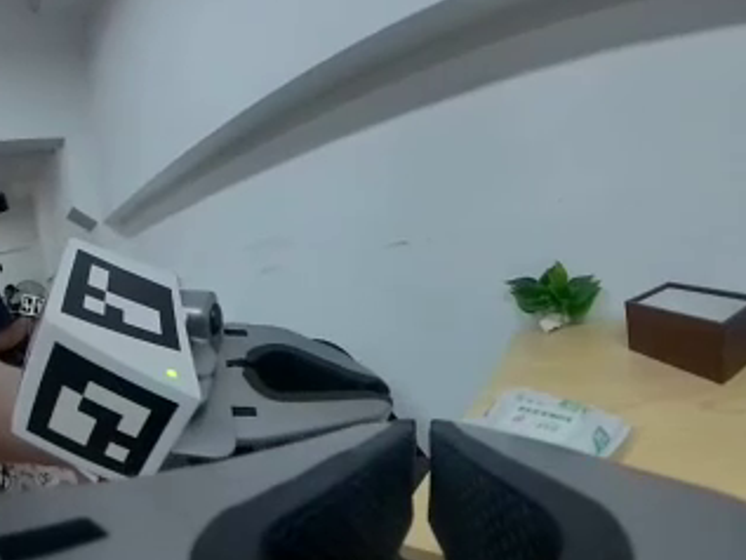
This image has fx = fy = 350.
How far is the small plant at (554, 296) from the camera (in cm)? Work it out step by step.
Physical span ≈ 18.7 cm
Endpoints: (521, 308), (597, 282)
Span in the image = sqrt((597 - 521)^2 + (308 - 282)^2) = 80 px
Distance = focal length * physical span / span in the image = 350 * 18.7 / 80 = 81.8 cm
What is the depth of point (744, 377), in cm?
41.4
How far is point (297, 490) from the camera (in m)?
0.064
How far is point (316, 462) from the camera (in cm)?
7.9
